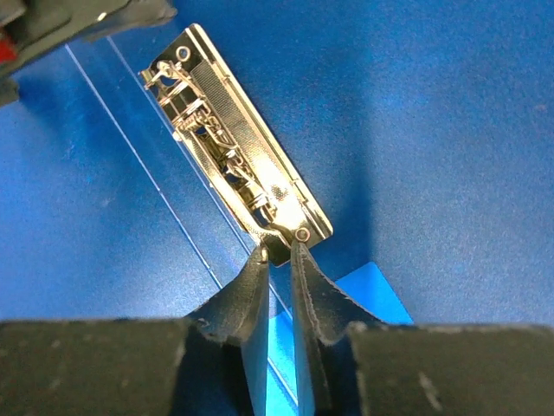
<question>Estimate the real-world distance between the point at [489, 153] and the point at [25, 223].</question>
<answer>19.0 centimeters</answer>
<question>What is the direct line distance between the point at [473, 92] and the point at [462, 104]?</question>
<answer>0.5 centimeters</answer>
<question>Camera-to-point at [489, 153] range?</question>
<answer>13.0 centimeters</answer>
